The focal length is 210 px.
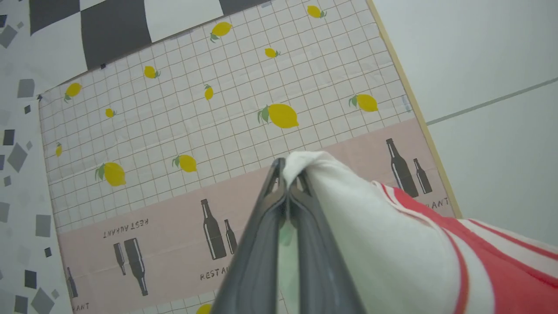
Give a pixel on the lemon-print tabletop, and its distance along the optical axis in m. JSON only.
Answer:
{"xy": [226, 114], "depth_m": 0.669}

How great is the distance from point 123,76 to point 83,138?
229mm

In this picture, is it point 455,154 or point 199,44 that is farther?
point 199,44

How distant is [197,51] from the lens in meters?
0.687

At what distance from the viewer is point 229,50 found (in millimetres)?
687

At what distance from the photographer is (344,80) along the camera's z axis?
65.0 centimetres

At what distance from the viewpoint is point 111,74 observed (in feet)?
2.195

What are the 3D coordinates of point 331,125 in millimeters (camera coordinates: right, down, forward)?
(160, -67, 626)

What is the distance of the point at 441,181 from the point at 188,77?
78.5cm

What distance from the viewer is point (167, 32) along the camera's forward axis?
66.5cm

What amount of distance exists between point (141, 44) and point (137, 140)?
12.16 inches

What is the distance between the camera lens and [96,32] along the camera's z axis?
676 mm

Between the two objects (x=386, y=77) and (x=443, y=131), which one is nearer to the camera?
(x=443, y=131)

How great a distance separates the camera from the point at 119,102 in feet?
2.187

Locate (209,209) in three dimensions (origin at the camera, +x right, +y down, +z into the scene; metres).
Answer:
(-0.183, 0.166, 0.570)

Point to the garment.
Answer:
[392,253]

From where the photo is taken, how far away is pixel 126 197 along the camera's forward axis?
0.593 metres

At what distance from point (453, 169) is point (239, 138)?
1.936 feet
